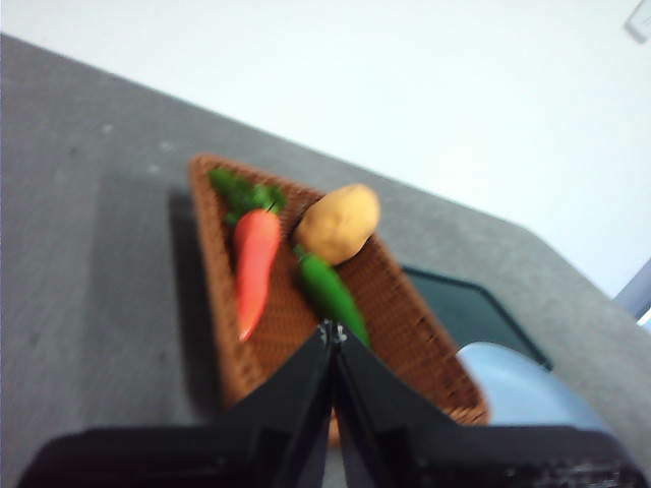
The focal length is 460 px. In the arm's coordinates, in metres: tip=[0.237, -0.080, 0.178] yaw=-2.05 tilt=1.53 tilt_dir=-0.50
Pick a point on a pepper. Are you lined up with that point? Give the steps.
Pepper: at (329, 295)
Going straight down, the gripper lands: below the picture
Offset right in the picture ≈ 0.048 m
Offset up in the picture ≈ 0.223 m
Picture right, in the arm's axes = (cos(yaw), sin(yaw)) = (cos(-2.05), sin(-2.05)) = (-0.461, -0.887)
Picture up, in the arm's axes = (-sin(yaw), cos(yaw)) = (0.887, -0.461)
Move = offset right · picture right + offset up · picture up = 0.048 · (-0.461, -0.887) + 0.223 · (0.887, -0.461) = (0.176, -0.145) m
New position = tip + move = (0.237, -0.080) + (0.176, -0.145) = (0.413, -0.225) m
Length of the move = √(0.176² + (-0.145)²) = 0.228 m
Lined up (within 0.02 m)? 0.228 ≥ 0.02, so no
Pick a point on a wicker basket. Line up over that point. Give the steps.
Wicker basket: at (410, 341)
Going straight down, the gripper lands: below the picture
Offset right in the picture ≈ 0.122 m
Offset up in the picture ≈ 0.203 m
Picture right, in the arm's axes = (cos(yaw), sin(yaw)) = (cos(-2.05), sin(-2.05)) = (-0.461, -0.887)
Picture up, in the arm's axes = (-sin(yaw), cos(yaw)) = (0.887, -0.461)
Move = offset right · picture right + offset up · picture up = 0.122 · (-0.461, -0.887) + 0.203 · (0.887, -0.461) = (0.124, -0.202) m
New position = tip + move = (0.237, -0.080) + (0.124, -0.202) = (0.361, -0.282) m
Length of the move = √(0.124² + (-0.202)²) = 0.237 m
Lined up already (within 0.02 m)? 0.237 ≥ 0.02, so no
